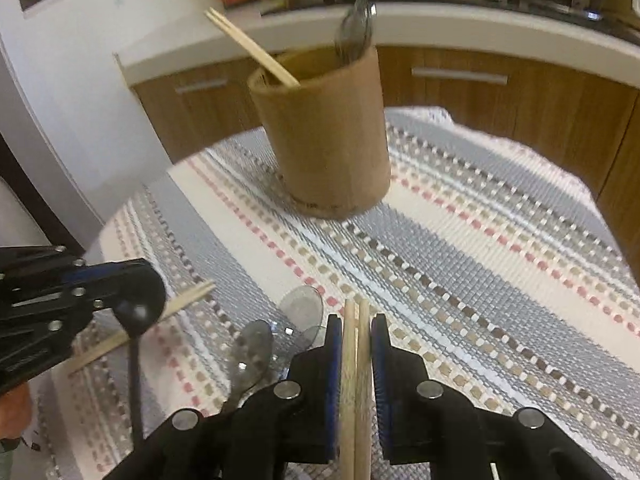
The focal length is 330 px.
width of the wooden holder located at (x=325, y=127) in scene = 8.6 centimetres
